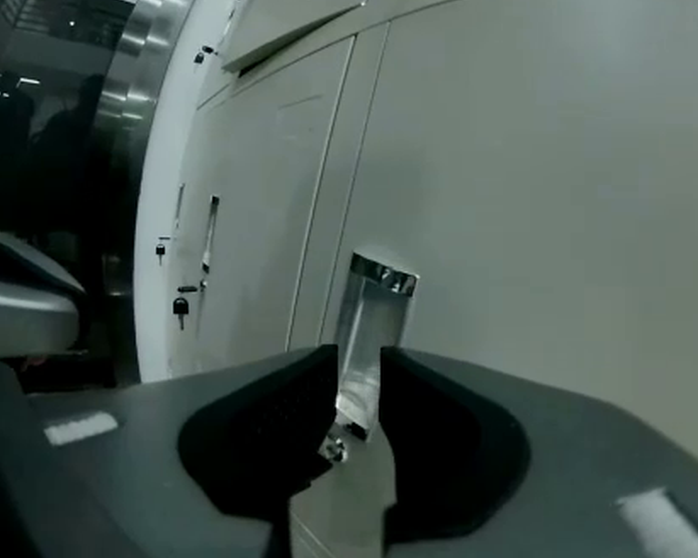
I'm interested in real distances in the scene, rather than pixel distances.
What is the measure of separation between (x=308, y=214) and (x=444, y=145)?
0.338 ft

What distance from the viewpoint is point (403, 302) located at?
122 millimetres

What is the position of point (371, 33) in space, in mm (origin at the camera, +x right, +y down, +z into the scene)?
(13, -163, 122)

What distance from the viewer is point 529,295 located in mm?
83

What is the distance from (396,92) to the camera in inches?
4.50

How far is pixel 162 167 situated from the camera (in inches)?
20.47

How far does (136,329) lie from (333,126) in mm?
780

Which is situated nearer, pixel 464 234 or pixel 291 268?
pixel 464 234

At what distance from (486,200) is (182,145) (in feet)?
2.313

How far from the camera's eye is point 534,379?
83mm

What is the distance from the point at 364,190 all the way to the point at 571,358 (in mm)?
123

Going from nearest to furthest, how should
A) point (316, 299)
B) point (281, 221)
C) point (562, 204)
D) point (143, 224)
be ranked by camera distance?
point (562, 204), point (316, 299), point (281, 221), point (143, 224)

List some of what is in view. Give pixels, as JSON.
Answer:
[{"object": "dark glass partition", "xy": [28, 136]}]

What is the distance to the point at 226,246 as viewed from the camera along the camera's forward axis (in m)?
0.283

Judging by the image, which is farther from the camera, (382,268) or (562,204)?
(382,268)

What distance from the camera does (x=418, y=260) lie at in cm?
11.5

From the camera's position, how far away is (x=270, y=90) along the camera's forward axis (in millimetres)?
217

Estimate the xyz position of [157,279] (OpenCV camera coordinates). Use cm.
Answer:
(-50.4, 1.8, 60.3)
